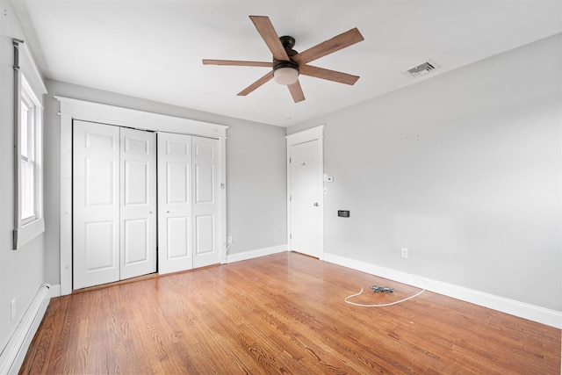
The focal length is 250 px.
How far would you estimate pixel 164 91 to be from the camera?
327 cm

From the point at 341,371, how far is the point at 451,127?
8.82ft

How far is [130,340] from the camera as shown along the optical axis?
2.02m

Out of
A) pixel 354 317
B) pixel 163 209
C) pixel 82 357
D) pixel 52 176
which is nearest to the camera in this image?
pixel 82 357

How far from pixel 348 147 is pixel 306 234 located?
175cm

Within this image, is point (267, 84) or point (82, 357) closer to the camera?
point (82, 357)

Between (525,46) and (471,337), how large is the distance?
8.67ft

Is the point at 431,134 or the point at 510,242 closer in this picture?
the point at 510,242

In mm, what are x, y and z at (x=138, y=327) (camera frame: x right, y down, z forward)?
(-1277, 1250, 2217)

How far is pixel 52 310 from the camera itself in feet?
8.27

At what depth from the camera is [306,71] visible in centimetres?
215

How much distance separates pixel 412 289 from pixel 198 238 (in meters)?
3.09

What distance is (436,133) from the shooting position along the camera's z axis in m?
2.92

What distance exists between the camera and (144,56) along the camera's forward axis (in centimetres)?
243

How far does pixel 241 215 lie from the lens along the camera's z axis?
4426mm

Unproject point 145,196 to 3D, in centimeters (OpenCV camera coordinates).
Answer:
(-192, 12, 351)

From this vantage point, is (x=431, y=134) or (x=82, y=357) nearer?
(x=82, y=357)

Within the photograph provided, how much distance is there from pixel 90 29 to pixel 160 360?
265 cm

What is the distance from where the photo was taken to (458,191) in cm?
274

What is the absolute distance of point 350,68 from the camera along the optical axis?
8.79 feet

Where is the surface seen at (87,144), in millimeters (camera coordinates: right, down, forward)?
(-2413, -536, 3086)

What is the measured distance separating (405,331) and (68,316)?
10.3 feet

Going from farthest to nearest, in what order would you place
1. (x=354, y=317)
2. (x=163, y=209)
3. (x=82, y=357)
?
1. (x=163, y=209)
2. (x=354, y=317)
3. (x=82, y=357)
